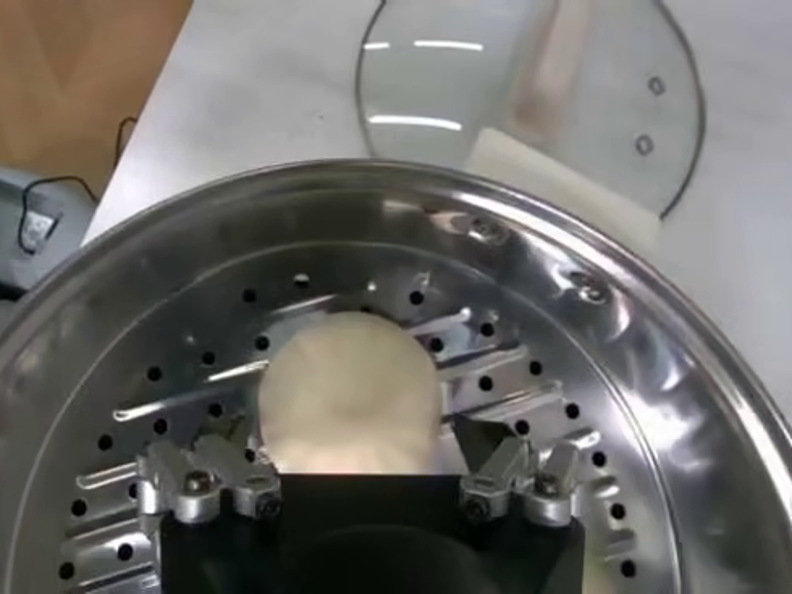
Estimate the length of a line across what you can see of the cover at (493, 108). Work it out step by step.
Physical span ≈ 28.8 cm
Endpoints: (358, 108), (703, 108)
Apparent span = 703 − 358 = 345 px
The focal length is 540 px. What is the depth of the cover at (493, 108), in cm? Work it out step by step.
Distance from the camera = focal length × physical span ÷ apparent span = 540 × 28.8 ÷ 345 = 45.1 cm
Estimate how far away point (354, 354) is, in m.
0.20
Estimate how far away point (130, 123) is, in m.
1.24
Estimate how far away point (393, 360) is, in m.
0.20
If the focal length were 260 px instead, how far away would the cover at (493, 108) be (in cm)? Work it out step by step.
Distance from the camera = focal length × physical span ÷ apparent span = 260 × 28.8 ÷ 345 = 21.7 cm
